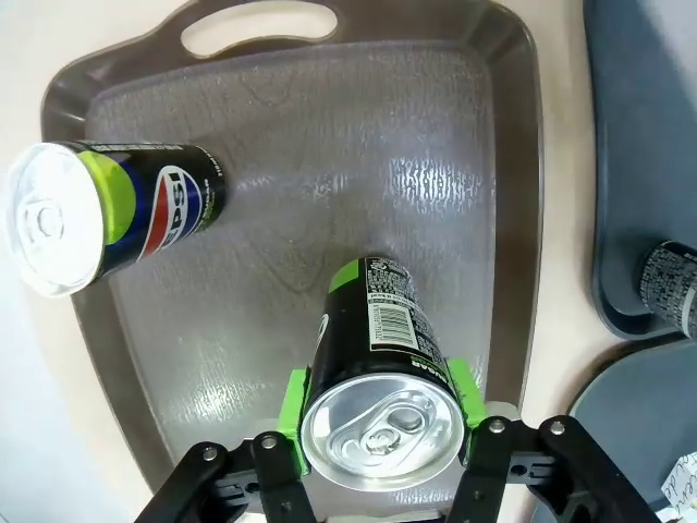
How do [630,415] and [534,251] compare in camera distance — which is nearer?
[534,251]

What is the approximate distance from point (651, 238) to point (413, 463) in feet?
0.743

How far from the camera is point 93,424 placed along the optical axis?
0.936 ft

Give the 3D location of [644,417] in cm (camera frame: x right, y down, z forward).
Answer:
(26.6, 13.6, 26.5)

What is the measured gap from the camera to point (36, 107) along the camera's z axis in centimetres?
20.0

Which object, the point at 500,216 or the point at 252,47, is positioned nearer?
the point at 252,47

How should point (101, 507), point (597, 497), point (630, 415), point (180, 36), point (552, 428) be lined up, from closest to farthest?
point (597, 497) → point (552, 428) → point (180, 36) → point (630, 415) → point (101, 507)

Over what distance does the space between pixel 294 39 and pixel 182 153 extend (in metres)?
0.086

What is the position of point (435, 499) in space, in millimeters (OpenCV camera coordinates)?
(73, 196, 288)

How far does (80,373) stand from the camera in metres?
0.267

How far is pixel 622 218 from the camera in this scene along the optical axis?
0.212m

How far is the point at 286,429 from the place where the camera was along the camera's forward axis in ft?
0.407

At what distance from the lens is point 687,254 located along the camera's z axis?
0.613 feet

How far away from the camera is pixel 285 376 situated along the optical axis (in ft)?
0.825

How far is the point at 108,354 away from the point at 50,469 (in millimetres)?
266

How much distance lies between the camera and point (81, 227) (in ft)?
0.335

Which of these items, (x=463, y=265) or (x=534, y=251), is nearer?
(x=534, y=251)

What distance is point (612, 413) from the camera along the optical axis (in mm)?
261

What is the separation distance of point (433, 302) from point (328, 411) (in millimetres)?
125

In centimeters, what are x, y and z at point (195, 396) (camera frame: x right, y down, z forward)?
(-11.0, 9.3, 26.0)

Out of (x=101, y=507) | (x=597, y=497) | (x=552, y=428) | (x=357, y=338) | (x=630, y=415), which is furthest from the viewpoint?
(x=101, y=507)

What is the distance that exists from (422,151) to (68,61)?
24.1 cm

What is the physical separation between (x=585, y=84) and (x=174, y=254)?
0.890 feet
